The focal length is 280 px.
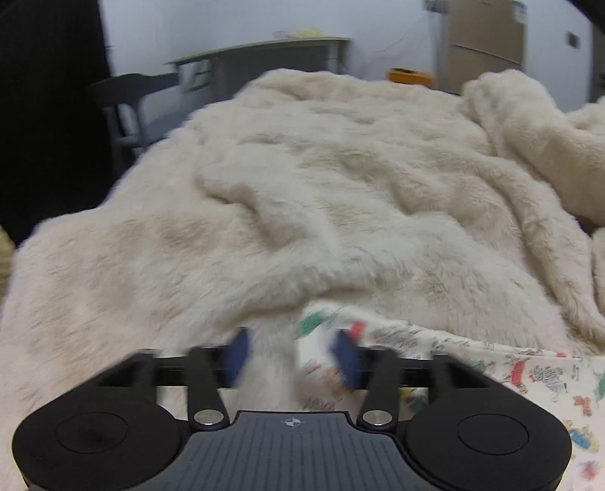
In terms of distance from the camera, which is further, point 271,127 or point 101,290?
point 271,127

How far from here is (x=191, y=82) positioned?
4.593ft

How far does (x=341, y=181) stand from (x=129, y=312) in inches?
9.93

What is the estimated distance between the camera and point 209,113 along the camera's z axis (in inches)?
21.66

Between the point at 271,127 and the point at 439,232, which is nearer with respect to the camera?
the point at 439,232

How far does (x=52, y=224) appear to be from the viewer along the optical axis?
23.7 centimetres

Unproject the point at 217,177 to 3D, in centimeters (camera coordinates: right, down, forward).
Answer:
(-8.9, -10.8, 31.4)

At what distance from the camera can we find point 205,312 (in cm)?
19.9

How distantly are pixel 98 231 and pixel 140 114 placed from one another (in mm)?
851

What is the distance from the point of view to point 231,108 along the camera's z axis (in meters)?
0.572

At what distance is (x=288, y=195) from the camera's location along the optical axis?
0.259 meters

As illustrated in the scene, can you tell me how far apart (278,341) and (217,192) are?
17.4 cm

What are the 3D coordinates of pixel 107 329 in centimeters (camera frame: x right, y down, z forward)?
(-15.1, 5.0, 19.2)

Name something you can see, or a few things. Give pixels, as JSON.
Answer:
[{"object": "printed garment", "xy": [510, 377]}, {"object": "cream fluffy blanket", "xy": [340, 196]}]

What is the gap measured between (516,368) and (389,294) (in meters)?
0.107

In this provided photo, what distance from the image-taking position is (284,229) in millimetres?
227

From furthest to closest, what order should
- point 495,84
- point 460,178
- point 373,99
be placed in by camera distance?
1. point 373,99
2. point 495,84
3. point 460,178

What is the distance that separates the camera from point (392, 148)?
1.073ft
